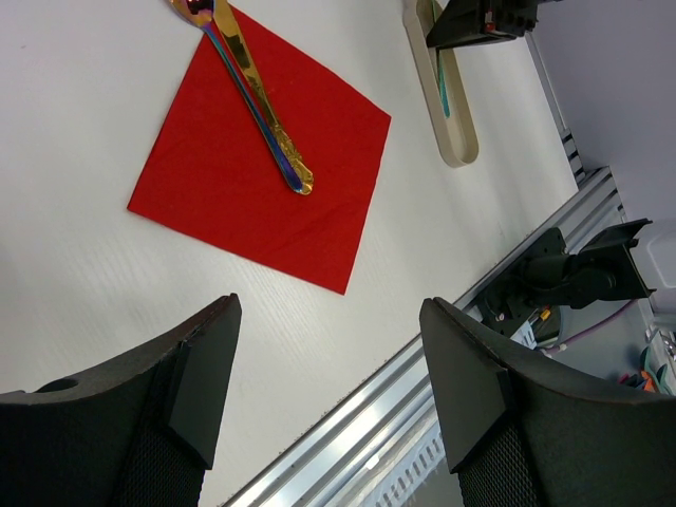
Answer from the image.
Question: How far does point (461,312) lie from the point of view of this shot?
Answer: 12.5 cm or so.

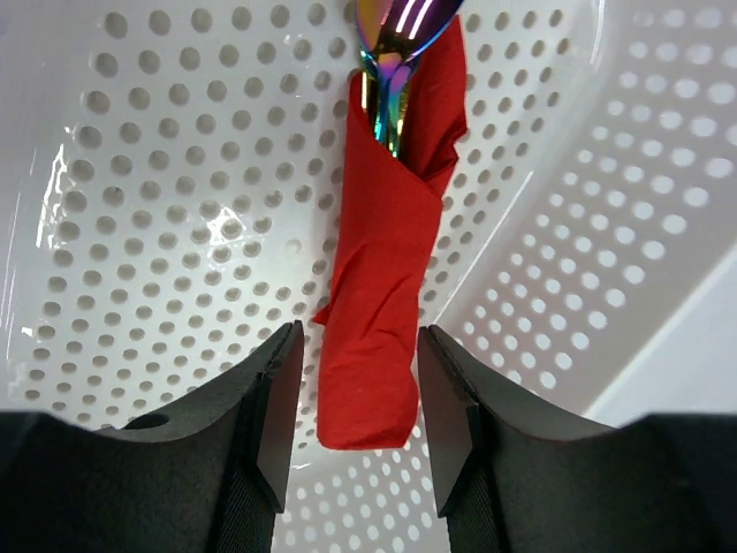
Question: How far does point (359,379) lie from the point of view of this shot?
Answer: 21.9 cm or so.

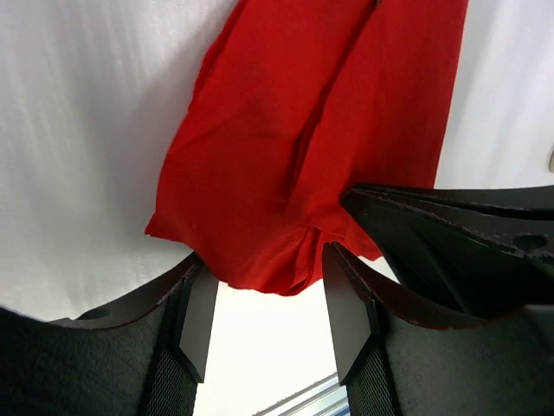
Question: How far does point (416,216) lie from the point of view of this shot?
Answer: 14.3 cm or so.

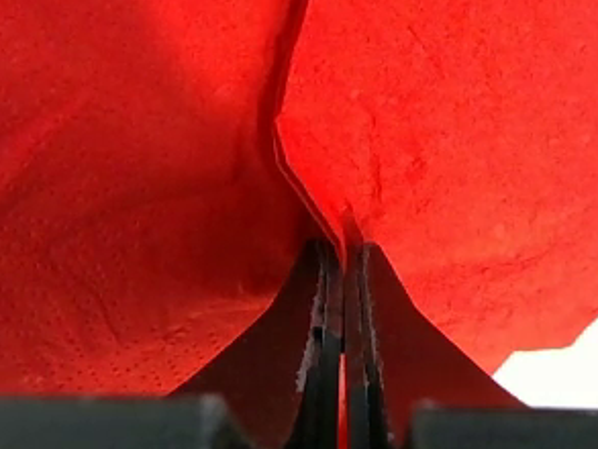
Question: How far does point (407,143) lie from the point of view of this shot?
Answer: 14.8 cm or so.

